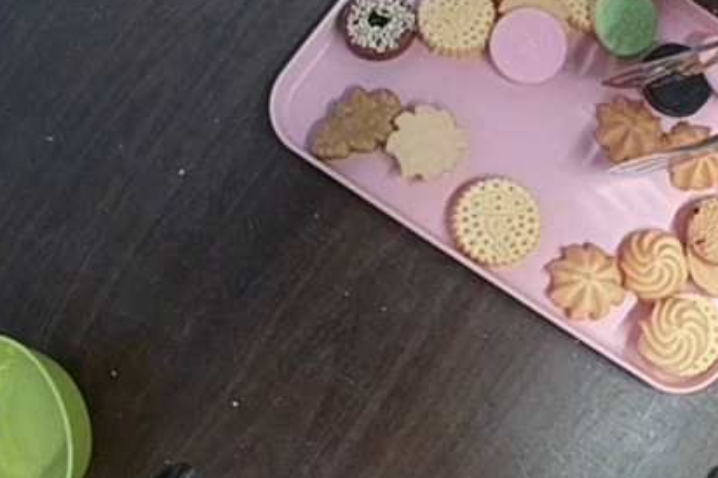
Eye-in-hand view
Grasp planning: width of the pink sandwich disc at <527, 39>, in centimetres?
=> 4.5 centimetres.
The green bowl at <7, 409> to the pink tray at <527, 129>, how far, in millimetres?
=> 369 millimetres.
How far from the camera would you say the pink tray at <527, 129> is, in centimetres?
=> 33.4 centimetres.
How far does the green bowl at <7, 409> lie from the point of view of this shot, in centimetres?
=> 28.6 centimetres.
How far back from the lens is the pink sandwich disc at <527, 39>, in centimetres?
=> 33.0 centimetres.
